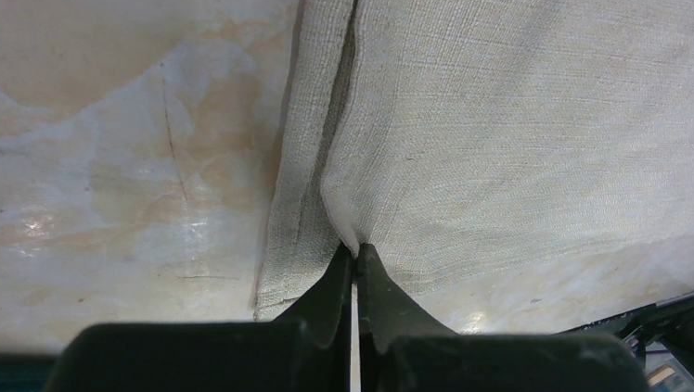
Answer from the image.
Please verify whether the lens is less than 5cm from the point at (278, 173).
no

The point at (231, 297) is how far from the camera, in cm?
14.7cm

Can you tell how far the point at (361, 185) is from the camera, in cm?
12.8cm

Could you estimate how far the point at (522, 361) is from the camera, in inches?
1.2in

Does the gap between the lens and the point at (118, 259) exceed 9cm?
yes

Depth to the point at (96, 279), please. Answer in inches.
4.7in

